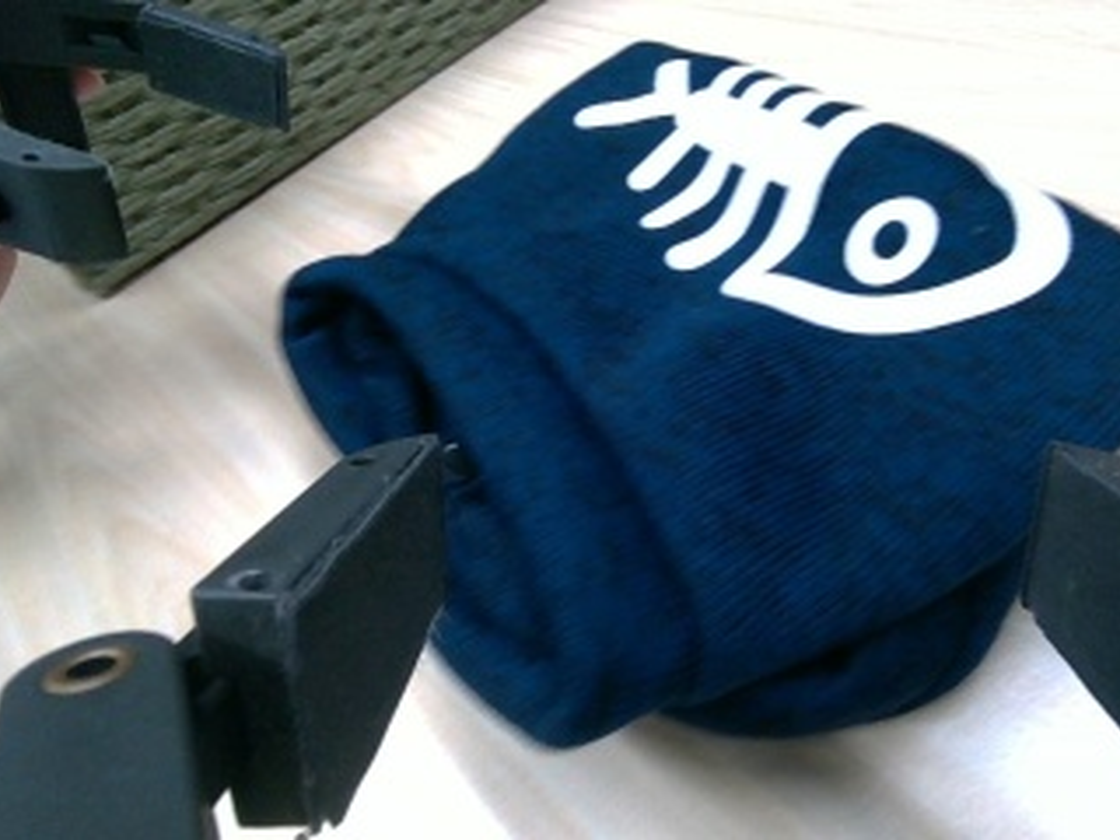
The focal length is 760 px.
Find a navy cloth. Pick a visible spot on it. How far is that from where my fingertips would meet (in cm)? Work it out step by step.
Where the fingertips would meet: at (720, 464), depth ≈ 11.2 cm
Navy cloth: at (750, 330), depth ≈ 17.1 cm
Forward = object depth − fingertip depth = 17.1 − 11.2 = 5.9 cm
Right of the fingertips ≈ 1.1 cm
Down from the fingertips ≈ -2.6 cm
Distance = √(forward² + right² + down²) = √(5.9² + 1.1² + (-2.6)²) = 6.5 cm
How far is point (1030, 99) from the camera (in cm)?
26.7
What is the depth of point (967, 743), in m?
0.148
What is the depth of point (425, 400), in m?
0.194
